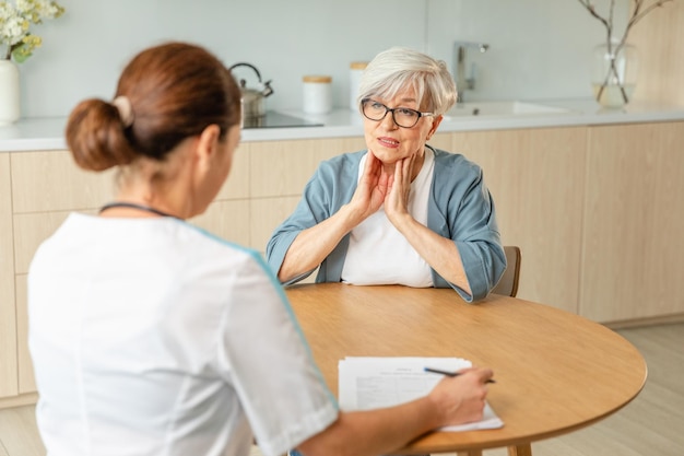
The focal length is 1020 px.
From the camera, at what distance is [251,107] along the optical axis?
3.73m

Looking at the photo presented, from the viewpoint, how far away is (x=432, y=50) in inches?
173

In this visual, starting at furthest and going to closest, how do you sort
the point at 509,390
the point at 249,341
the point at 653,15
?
1. the point at 653,15
2. the point at 509,390
3. the point at 249,341

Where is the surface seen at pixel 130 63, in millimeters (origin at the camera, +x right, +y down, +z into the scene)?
(-289, -224, 1398)

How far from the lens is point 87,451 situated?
1397 mm

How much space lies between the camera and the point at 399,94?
89.7 inches

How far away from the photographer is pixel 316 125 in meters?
3.63

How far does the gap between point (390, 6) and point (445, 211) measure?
2094 mm

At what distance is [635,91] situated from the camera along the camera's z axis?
15.3 feet

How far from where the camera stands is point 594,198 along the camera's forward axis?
161 inches

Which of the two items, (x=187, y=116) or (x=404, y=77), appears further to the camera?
(x=404, y=77)

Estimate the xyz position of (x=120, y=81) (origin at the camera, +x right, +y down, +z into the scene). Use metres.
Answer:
(-0.31, -0.20, 1.41)

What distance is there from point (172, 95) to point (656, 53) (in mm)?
3642

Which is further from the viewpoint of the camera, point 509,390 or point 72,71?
point 72,71

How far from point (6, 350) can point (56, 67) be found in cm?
106

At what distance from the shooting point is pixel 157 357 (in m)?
1.31

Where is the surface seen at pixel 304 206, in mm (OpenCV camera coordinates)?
(-88, -51, 2387)

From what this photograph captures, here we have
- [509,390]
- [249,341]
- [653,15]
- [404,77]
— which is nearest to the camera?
[249,341]

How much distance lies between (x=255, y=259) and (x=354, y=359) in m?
0.53

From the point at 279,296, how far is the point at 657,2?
143 inches

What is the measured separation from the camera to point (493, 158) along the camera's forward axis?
12.8 ft

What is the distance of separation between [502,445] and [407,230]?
2.57 feet

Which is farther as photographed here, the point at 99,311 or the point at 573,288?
the point at 573,288
